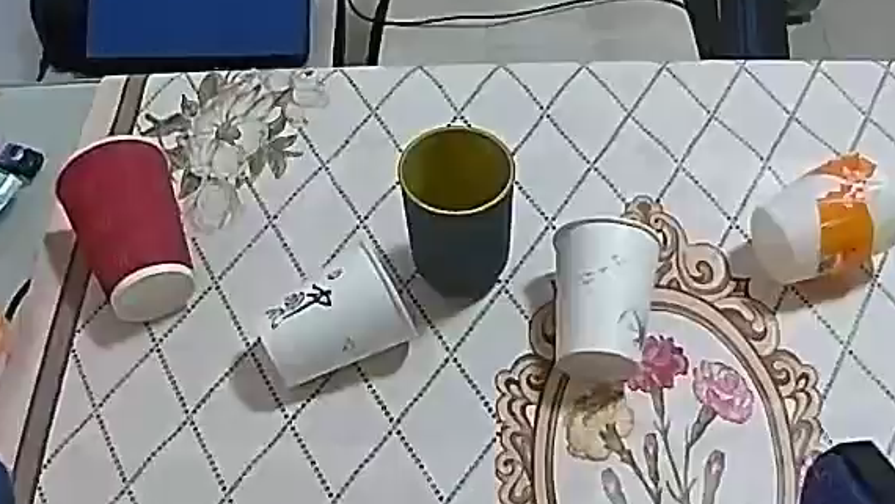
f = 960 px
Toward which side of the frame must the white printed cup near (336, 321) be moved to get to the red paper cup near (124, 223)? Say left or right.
Left.

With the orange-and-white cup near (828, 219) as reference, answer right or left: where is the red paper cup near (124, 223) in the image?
Left.

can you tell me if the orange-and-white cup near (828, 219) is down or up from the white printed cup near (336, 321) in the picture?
Up.

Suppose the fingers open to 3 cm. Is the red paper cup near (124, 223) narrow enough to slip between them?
Nope.

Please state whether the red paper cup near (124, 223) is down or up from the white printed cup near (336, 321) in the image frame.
Up.

